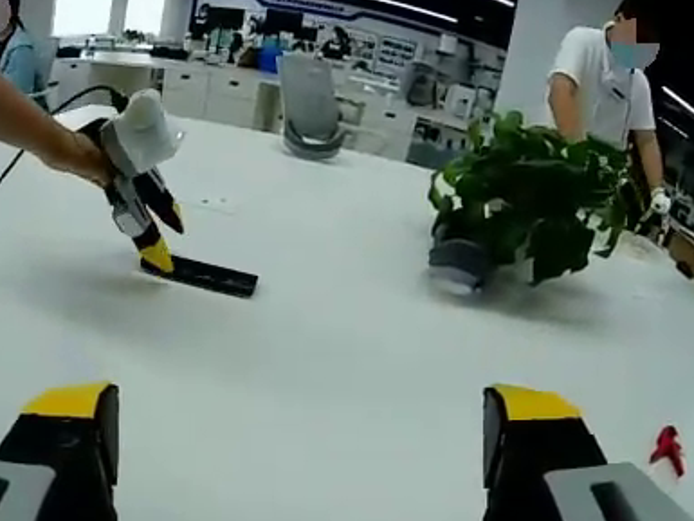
Judging from the image, how far is the remote at [200, 273] from the point at [530, 101]? Use centimeters. Answer in a sentence.
A string stretched from the remote at [200, 273] to the point at [530, 101] would measure 278 cm.
Tell me how far into the scene the point at [80, 402] sits, measured from the camera. Use centimeters. Answer in a sentence.
The distance from the camera to the point at [80, 402] is 8 cm.
How far into the scene is the remote at [200, 273], counting from the camera? Use centimeters. Answer in a sentence.
As far as I can tell, the remote at [200, 273] is 44 cm from the camera.
In this picture, how far from the camera is the point at [303, 498]? Use centimeters. Answer in a sentence.
In this image, the depth of the point at [303, 498] is roughly 25 cm.
